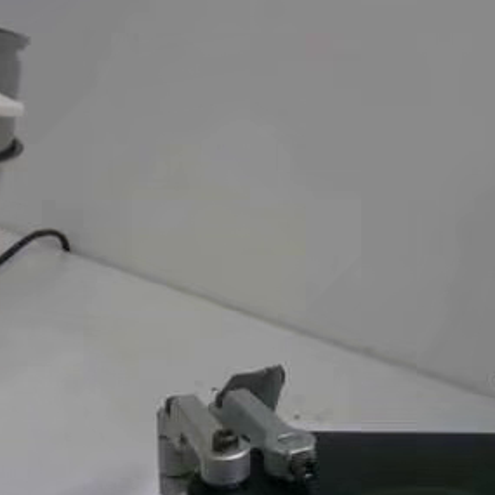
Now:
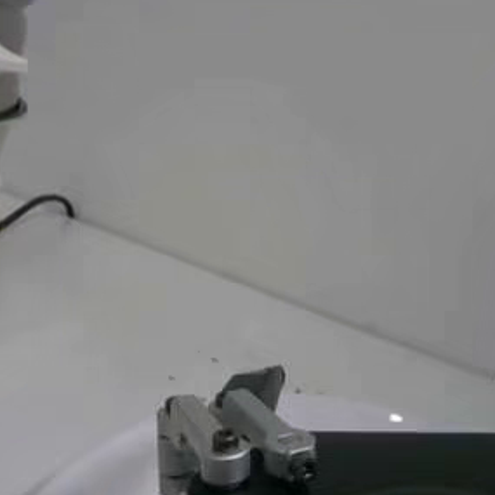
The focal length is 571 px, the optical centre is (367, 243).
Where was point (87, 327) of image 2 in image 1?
[86, 362]
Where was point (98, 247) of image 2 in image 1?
[95, 281]
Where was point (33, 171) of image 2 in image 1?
[29, 207]
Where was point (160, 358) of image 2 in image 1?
[160, 390]
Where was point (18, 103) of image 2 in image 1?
[13, 144]
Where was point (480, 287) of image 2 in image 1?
[475, 304]
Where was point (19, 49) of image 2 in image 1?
[15, 93]
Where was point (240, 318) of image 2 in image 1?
[239, 346]
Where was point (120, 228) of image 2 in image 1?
[116, 261]
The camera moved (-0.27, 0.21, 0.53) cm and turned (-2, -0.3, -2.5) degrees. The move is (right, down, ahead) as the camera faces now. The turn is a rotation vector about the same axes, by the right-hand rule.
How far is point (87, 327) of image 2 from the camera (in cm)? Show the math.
Same point in image 1: (86, 362)
Lens distortion: small
With the camera's turn undone = (86, 362) rotated by (2, 0.3, 2.5) degrees = (87, 329)
Shift in y = 329 - 327 = 2 px, too small to triangulate
Depth by eye ≈ 42.0 cm
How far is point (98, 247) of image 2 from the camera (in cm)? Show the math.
Same point in image 1: (95, 281)
Lens distortion: small
With the camera's turn undone = (95, 281) rotated by (2, 0.3, 2.5) degrees = (98, 249)
Shift in y = 249 - 247 = 2 px, too small to triangulate
Depth by eye ≈ 56.1 cm
